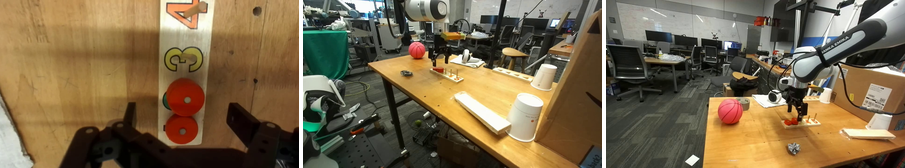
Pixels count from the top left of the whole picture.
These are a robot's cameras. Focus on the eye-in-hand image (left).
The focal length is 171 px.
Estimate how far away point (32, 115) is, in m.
0.199
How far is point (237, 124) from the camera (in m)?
0.141
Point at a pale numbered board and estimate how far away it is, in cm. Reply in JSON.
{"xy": [184, 38], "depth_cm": 17.6}
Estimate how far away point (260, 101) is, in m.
0.210
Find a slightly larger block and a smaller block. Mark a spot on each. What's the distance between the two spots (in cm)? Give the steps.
Slightly larger block: at (180, 93), depth ≈ 16.8 cm
Smaller block: at (178, 137), depth ≈ 19.2 cm
Offset in the image plane ≈ 5.1 cm
Depth offset = 19.2 - 16.8 = 2.4 cm
Total distance = √(offset in the image plane² + depth offset²) = √(5.1² + 2.4²) = 5.6 cm
